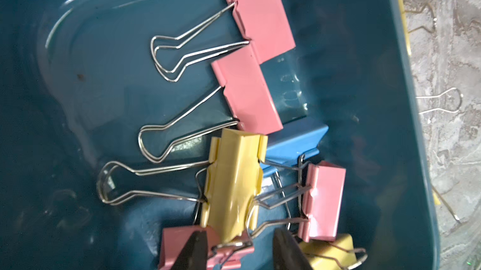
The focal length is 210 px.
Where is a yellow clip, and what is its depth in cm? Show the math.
Position in the image: (233, 182)
Edges: (205, 183), (260, 190)
Apparent size = √((260 − 205)² + (190 − 183)²) = 55 px
True size ≈ 3.1 cm
Depth = focal length × true size ÷ apparent size = 210 × 3.1 ÷ 55 = 11.8 cm
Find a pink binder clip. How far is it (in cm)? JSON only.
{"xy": [174, 236], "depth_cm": 11.6}
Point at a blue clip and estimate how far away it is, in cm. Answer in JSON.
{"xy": [296, 140], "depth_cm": 13.6}
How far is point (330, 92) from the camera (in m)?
0.135
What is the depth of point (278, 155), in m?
0.135
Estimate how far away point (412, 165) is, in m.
0.115
